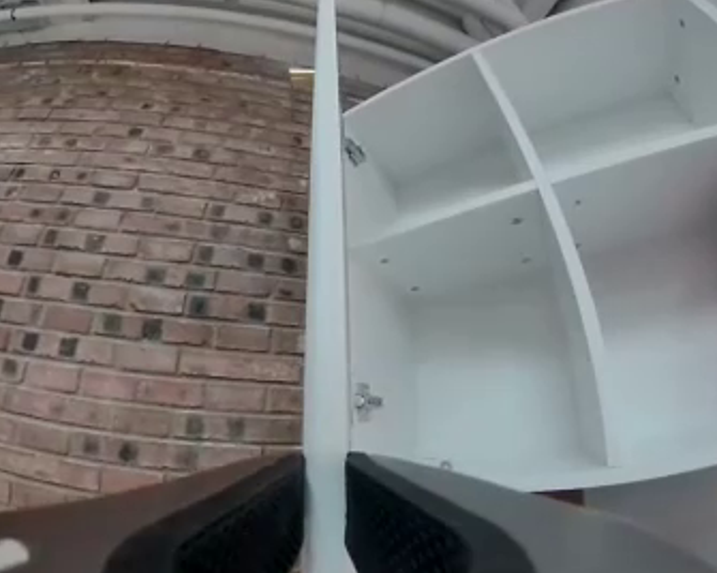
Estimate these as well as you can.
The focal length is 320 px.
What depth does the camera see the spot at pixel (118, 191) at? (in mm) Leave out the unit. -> 636
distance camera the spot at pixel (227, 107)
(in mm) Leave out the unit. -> 859
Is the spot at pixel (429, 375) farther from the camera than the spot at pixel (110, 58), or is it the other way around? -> spot at pixel (110, 58)
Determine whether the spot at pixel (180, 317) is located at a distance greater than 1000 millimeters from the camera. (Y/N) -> N
